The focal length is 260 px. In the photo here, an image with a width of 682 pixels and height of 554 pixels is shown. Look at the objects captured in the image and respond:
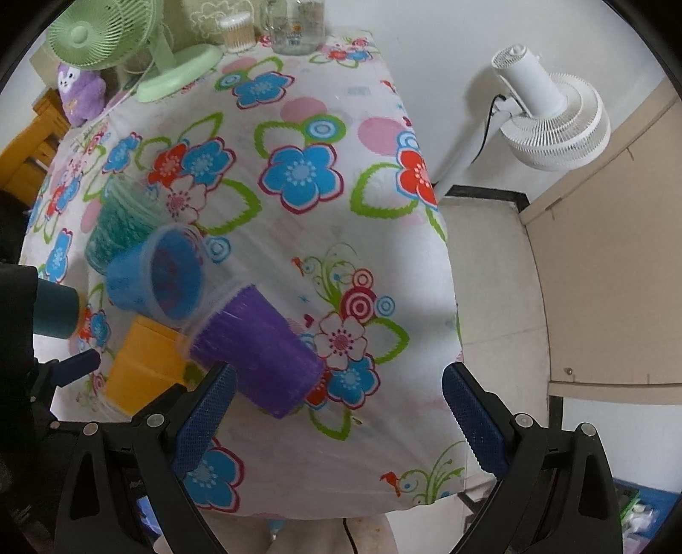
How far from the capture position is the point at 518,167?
782 mm

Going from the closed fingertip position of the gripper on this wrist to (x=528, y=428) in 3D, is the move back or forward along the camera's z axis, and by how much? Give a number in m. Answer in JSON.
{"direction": "back", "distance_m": 0.070}

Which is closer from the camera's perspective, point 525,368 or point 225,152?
point 225,152

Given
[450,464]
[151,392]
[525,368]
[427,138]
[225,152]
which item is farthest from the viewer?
[525,368]

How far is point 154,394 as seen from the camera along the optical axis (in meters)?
0.138

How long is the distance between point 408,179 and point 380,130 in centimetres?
7.2

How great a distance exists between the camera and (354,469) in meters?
0.180

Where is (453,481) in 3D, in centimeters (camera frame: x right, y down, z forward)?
(10.6, 17.5, 17.8)

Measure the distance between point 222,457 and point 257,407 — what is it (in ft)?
0.204

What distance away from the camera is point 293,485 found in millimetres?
175

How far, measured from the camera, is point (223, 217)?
8.64 inches

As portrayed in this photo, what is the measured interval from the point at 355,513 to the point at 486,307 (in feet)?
3.316

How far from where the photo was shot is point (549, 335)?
0.942m

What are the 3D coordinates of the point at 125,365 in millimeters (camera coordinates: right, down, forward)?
(-151, 52, 135)

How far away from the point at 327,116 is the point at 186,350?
270mm

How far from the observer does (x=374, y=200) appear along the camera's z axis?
8.95 inches

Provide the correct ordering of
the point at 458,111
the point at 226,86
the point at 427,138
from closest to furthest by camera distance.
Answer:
the point at 226,86, the point at 458,111, the point at 427,138

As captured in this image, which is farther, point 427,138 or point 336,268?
point 427,138

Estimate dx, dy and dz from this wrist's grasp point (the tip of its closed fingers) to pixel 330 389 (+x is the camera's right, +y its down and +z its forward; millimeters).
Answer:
(-7, 39, 65)

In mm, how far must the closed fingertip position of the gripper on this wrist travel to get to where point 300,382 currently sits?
33

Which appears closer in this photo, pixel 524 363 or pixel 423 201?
pixel 423 201

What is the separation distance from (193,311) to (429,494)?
0.264 metres

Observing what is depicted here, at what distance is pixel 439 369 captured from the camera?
0.199 metres

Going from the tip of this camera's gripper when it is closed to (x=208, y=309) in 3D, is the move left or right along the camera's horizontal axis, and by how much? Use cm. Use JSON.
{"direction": "left", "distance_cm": 7.2}

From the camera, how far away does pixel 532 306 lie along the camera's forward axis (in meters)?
0.978

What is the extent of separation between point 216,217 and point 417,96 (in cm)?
60.6

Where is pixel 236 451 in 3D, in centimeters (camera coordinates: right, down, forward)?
(-8.6, 13.5, 17.9)
